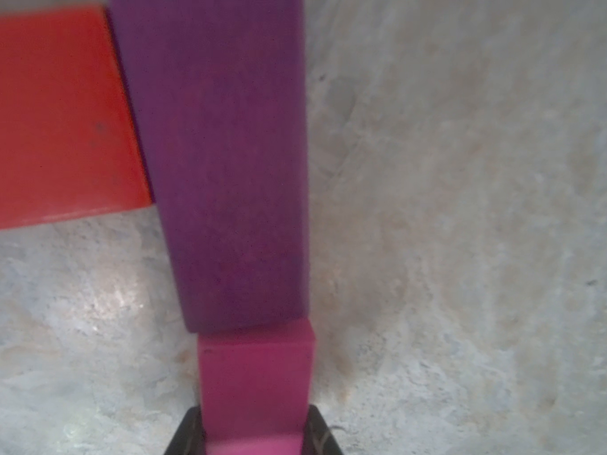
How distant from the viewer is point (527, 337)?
113 millimetres

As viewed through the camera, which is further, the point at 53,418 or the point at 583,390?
the point at 583,390

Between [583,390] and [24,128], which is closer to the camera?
[24,128]

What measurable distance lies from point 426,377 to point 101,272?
109 mm

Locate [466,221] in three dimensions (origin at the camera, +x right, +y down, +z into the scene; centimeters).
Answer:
(4.2, -0.1, 9.0)

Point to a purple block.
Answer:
(220, 149)

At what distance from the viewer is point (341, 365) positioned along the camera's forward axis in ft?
0.328

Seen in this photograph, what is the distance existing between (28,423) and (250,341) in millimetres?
85

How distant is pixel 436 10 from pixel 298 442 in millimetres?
103

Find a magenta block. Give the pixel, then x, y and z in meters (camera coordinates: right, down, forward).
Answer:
[254,381], at (-0.012, 0.036, 0.072)

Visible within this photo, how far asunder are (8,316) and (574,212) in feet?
0.515

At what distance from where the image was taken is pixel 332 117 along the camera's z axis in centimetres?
7.1

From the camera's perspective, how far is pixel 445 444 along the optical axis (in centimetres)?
12.8

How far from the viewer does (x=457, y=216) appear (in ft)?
0.291

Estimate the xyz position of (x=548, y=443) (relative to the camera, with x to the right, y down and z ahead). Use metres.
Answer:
(0.101, 0.085, 0.141)

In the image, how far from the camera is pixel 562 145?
0.088 meters

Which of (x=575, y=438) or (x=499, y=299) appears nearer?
(x=499, y=299)

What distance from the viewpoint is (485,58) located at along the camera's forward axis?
75mm

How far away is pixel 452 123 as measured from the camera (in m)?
0.079
